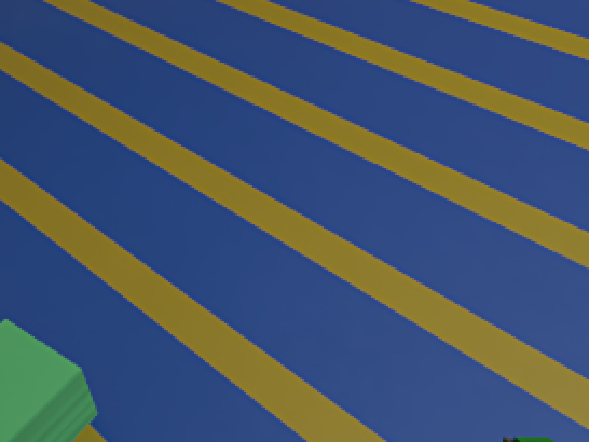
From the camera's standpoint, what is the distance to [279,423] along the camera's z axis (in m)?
0.188

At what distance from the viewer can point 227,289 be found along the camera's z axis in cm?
22.0

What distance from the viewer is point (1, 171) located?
0.261 m

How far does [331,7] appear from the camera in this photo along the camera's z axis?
1.099ft

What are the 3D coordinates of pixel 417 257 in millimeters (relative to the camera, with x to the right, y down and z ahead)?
(36, 11, 229)

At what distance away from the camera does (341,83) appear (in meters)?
0.294

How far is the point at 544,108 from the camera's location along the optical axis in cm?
27.9

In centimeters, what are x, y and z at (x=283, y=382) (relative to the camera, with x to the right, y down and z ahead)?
(-0.3, 4.3, 19.7)

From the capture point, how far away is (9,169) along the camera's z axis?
261mm

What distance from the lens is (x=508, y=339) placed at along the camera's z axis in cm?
20.7

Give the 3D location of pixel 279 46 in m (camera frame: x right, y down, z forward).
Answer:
(-0.007, -0.071, 0.314)

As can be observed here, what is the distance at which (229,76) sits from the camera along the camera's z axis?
0.983 ft
